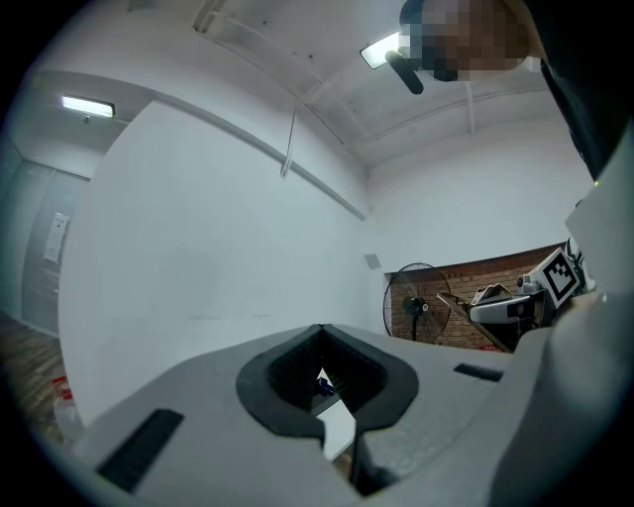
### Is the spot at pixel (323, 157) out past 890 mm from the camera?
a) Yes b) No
a

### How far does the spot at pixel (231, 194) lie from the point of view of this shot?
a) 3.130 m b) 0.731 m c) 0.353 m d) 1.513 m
b

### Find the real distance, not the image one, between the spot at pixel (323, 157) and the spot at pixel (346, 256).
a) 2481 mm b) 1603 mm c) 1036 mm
c

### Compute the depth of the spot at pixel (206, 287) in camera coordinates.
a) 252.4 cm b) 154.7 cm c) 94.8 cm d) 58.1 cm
d

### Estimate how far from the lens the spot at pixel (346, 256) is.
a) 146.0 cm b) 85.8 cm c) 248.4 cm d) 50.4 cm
a

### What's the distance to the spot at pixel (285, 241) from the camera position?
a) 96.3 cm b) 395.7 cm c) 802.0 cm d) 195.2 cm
a

